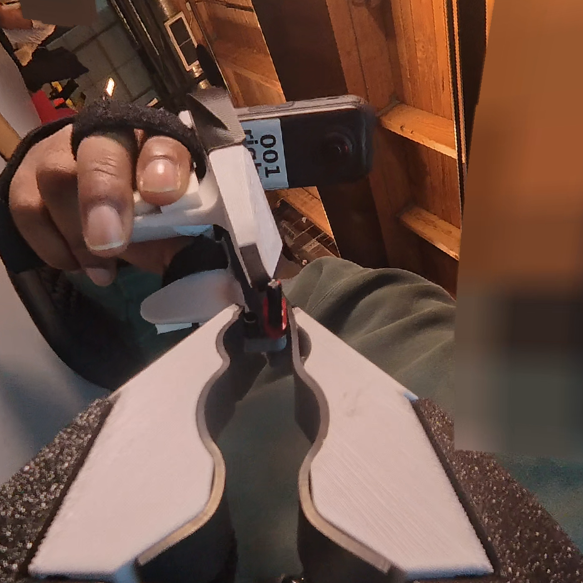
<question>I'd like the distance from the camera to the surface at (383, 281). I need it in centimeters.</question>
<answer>Roughly 43.6 cm.</answer>
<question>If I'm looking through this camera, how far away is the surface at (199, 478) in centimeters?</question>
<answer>The surface at (199, 478) sits about 7.3 cm away.</answer>
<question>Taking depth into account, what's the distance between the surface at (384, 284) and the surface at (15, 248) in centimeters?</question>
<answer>~30.9 cm</answer>
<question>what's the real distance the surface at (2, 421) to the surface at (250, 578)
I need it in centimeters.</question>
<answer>That's roughly 16.1 cm.</answer>
